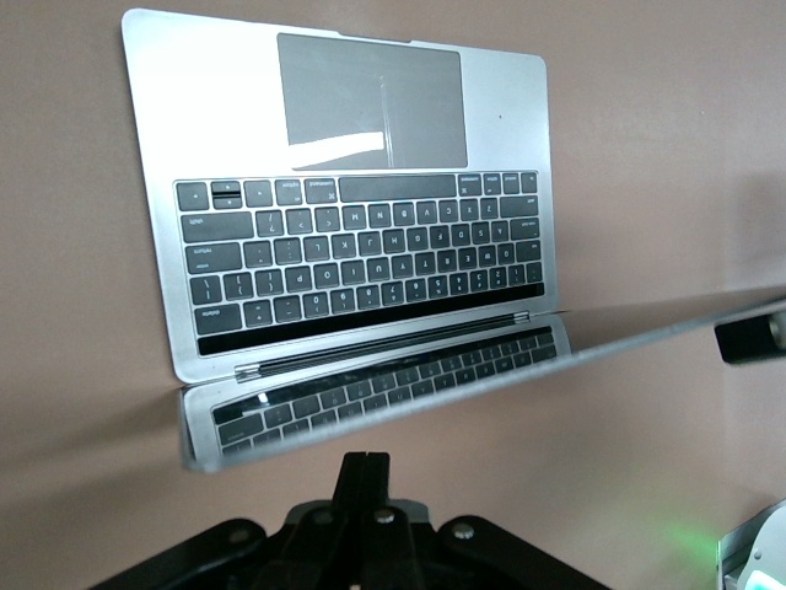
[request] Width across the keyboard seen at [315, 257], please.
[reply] approximately 10.2 cm
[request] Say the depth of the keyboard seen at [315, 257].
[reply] approximately 31.6 cm
